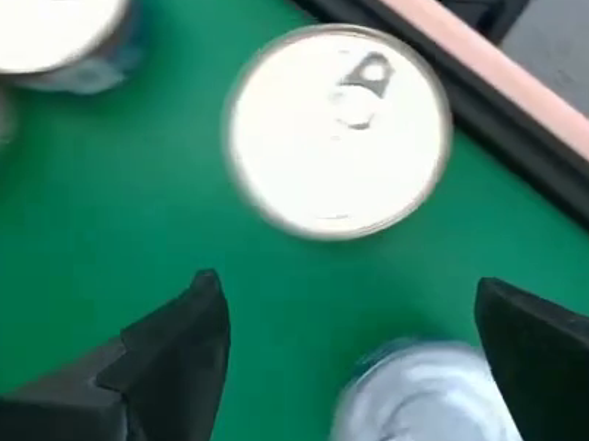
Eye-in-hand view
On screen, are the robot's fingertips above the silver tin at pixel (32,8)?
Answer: No.
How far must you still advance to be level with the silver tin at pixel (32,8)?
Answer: That'd be 4.7 inches.
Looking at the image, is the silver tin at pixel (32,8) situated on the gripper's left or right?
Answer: It's left for the silver tin at pixel (32,8).
